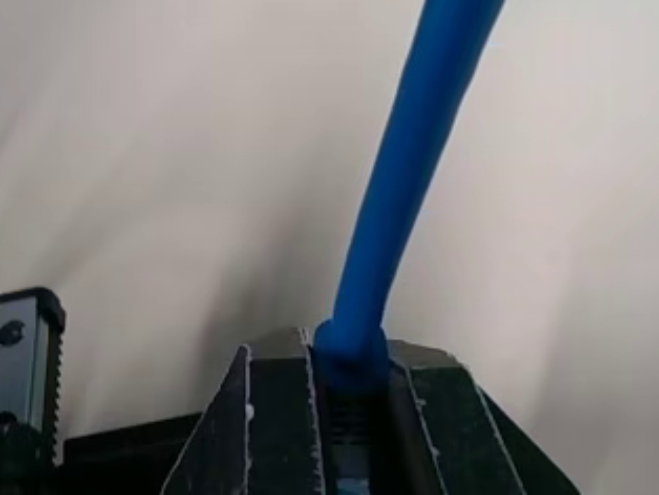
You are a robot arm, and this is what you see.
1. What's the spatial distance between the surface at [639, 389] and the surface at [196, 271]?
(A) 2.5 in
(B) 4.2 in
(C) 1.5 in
(B)
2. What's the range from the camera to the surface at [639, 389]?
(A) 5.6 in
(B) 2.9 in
(A)
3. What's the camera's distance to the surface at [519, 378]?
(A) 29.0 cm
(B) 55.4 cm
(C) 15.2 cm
(C)
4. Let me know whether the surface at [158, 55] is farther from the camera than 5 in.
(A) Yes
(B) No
(A)
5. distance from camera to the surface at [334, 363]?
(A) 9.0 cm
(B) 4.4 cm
(A)
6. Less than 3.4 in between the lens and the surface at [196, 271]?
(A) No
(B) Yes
(A)
